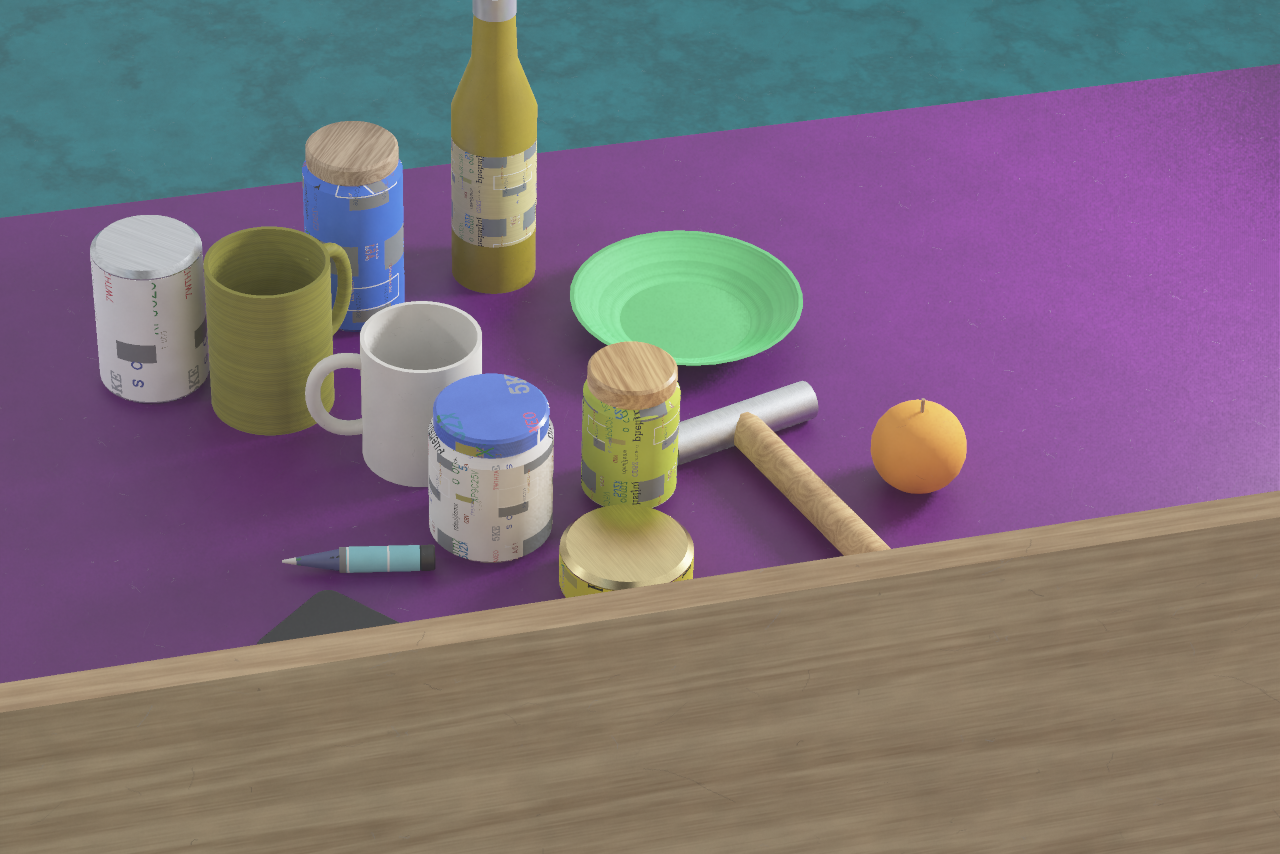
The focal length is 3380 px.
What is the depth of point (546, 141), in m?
4.298
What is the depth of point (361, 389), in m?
2.219
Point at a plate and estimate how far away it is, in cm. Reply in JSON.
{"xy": [687, 296], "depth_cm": 240.2}
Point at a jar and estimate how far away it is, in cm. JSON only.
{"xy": [490, 468], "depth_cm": 211.4}
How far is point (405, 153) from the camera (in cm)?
426.6
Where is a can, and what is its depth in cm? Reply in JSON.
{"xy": [623, 551], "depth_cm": 212.5}
